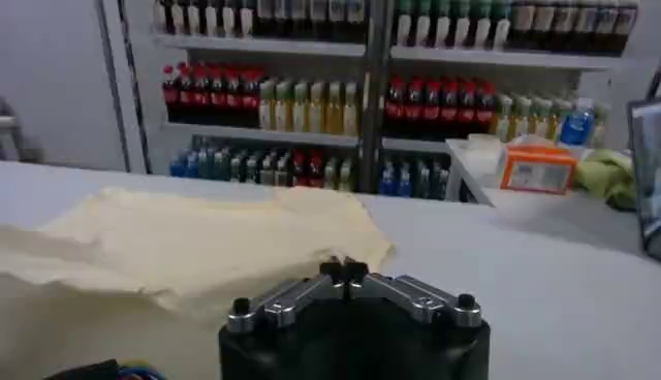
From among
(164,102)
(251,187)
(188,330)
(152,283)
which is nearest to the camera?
(188,330)

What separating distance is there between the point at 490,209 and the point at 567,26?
1000mm

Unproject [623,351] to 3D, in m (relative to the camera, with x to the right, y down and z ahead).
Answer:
(0.327, 0.175, 0.383)

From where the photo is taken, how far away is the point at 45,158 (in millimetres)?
2374

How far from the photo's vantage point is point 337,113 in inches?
56.68

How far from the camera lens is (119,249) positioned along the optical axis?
50.9cm

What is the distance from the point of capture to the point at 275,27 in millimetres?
1375

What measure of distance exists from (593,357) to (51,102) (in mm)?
2923

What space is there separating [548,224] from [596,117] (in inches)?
38.06

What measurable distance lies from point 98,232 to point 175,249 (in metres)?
0.142

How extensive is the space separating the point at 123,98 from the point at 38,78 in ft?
1.890

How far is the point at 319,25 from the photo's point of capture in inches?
53.45

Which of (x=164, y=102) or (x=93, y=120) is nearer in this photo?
(x=164, y=102)

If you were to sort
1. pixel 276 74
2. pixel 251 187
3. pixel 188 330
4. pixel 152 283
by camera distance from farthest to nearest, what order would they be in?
1. pixel 276 74
2. pixel 251 187
3. pixel 152 283
4. pixel 188 330

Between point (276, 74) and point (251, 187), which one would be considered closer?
point (251, 187)

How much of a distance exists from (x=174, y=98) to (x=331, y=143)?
71.6 centimetres

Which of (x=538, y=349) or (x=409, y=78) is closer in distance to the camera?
(x=538, y=349)

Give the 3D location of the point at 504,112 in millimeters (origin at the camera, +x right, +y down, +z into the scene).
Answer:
(677, -336, 1354)

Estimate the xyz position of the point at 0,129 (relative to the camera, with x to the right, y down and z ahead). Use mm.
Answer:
(-1152, -231, 1170)

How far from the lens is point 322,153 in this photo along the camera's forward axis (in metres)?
1.613

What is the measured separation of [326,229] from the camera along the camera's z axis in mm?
595

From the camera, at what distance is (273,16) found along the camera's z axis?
135.5cm

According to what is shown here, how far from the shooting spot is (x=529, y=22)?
1.256m
